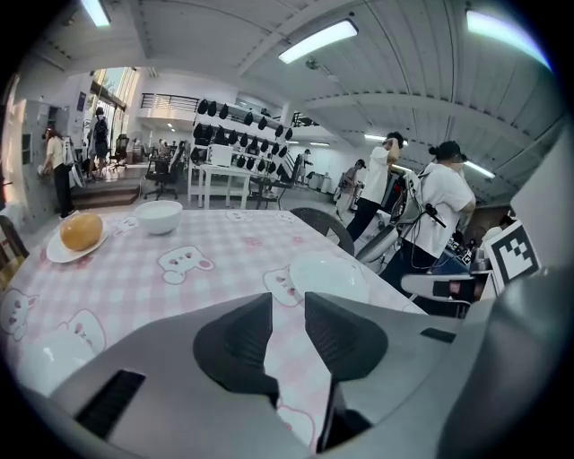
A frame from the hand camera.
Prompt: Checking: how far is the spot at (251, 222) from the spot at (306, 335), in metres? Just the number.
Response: 0.302

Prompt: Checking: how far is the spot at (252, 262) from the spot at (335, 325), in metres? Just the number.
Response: 0.189

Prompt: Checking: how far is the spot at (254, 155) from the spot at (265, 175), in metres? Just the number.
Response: 0.530

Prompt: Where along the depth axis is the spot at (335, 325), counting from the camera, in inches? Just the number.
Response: 2.7

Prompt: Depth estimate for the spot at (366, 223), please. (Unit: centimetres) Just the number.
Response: 140.2

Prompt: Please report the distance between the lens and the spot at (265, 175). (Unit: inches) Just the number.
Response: 117.8

